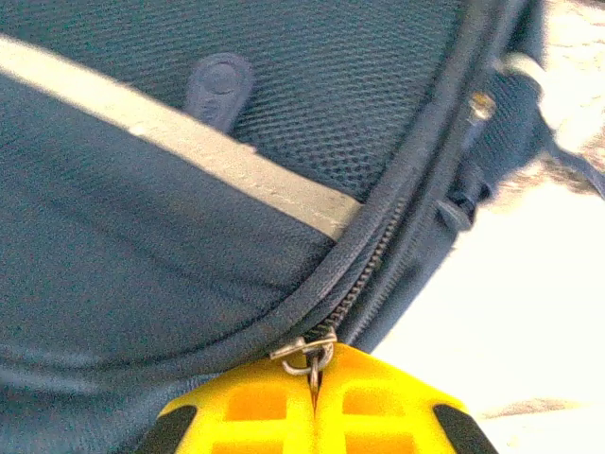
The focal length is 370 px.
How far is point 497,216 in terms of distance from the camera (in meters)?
0.295

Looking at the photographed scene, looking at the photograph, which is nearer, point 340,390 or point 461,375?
point 340,390

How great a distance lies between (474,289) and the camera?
0.279 meters

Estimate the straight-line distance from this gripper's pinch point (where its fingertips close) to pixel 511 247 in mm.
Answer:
260

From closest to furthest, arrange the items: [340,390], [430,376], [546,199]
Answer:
[340,390]
[430,376]
[546,199]

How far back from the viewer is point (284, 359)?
3.10 inches

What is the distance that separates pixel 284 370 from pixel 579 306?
0.332 metres

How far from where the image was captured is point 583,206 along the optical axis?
0.325m

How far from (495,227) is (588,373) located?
5.72 inches

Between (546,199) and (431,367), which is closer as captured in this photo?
(431,367)

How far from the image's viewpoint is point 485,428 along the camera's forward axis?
0.260 metres

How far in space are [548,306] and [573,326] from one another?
0.098ft

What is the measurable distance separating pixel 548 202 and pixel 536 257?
0.166ft

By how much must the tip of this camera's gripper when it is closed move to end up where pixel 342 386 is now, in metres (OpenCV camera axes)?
(0.005, -0.005, -0.024)

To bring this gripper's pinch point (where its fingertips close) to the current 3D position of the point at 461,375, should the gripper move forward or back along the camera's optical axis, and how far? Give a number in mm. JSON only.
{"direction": "forward", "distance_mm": 174}

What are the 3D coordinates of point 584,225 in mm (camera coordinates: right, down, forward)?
(244, -2, 322)

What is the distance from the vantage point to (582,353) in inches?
11.93

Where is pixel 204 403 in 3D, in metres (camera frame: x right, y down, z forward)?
(-0.018, 0.031, 0.064)

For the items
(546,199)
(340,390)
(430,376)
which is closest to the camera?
(340,390)

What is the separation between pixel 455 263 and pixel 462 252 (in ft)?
0.038

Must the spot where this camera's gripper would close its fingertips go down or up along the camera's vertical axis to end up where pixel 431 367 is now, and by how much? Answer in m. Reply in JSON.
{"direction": "down", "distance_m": 0.064}

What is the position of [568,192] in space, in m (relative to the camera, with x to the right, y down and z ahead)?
(0.229, -0.031, 0.321)

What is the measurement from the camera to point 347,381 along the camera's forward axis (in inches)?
2.78

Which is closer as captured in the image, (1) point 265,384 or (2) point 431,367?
(1) point 265,384

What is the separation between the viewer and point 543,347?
29.2cm

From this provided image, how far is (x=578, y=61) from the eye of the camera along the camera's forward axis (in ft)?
1.134

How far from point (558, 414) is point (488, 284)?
118mm
